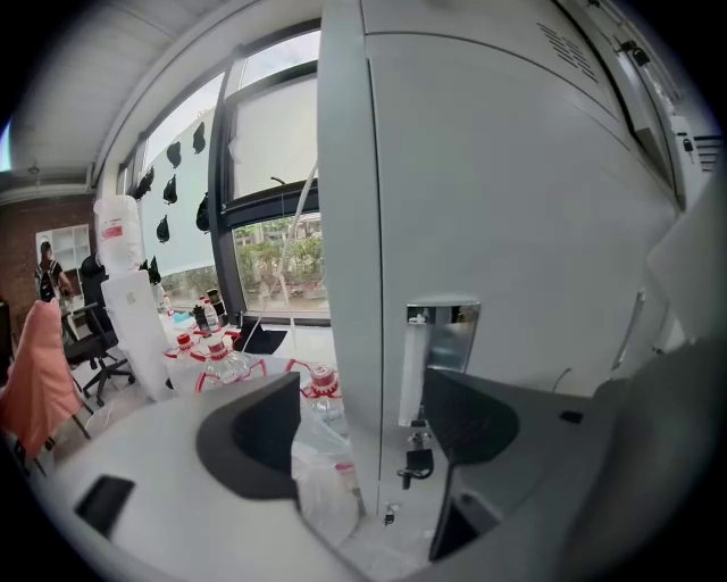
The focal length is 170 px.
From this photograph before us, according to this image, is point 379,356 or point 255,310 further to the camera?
point 255,310

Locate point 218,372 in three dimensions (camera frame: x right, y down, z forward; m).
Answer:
(-0.508, 0.284, 0.454)

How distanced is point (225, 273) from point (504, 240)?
1.227 metres

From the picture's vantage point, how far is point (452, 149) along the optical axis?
0.214ft

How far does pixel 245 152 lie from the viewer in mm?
734

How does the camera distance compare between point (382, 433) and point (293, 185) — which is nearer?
point (382, 433)

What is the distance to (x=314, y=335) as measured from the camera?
33.49 inches

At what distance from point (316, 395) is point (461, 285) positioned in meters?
0.436

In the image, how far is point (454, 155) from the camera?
0.217 feet

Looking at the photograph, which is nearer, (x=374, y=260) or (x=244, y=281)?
(x=374, y=260)

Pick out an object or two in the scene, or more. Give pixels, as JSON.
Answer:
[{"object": "big window", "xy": [280, 256]}, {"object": "key", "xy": [417, 464]}]

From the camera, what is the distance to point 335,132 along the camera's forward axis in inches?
2.83

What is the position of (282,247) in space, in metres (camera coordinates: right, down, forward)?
(-0.478, -0.250, 0.918)

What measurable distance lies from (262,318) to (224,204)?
73.4 centimetres

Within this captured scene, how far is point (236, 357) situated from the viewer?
56.2 cm

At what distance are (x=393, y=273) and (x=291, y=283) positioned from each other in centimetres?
105.4

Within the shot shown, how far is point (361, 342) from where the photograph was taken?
10.6 cm

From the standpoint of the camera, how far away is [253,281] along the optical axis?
1.012 meters
